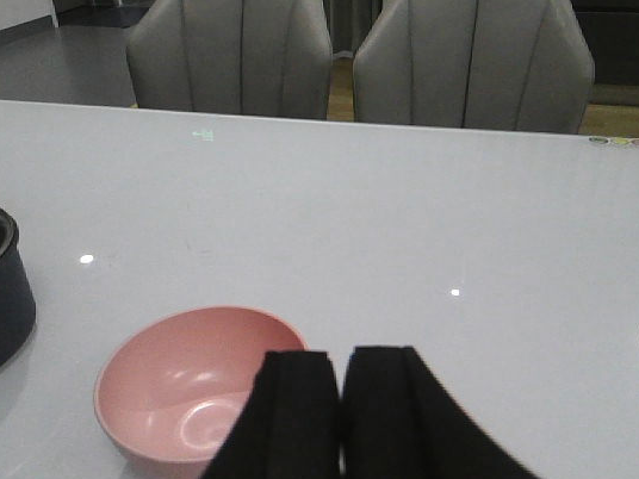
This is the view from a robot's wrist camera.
Quick check: how far is the surface at (521,349) from the surface at (585,223)? -> 0.233 m
For this image, determine the depth of the surface at (481,282). -> 0.547 m
Can you see whether the surface at (79,225) or the surface at (553,22) is farther from the camera? -> the surface at (553,22)
Is the surface at (585,223) nearer the camera than the surface at (17,312), or is it the reverse? -> the surface at (17,312)
The surface at (208,224): how much farther than the surface at (521,349)? -> 0.173 m
Please estimate how far the surface at (481,282) lies from the surface at (208,224). -> 0.295 m
Find the distance between the surface at (553,22) and the surface at (79,225). -> 0.930 m
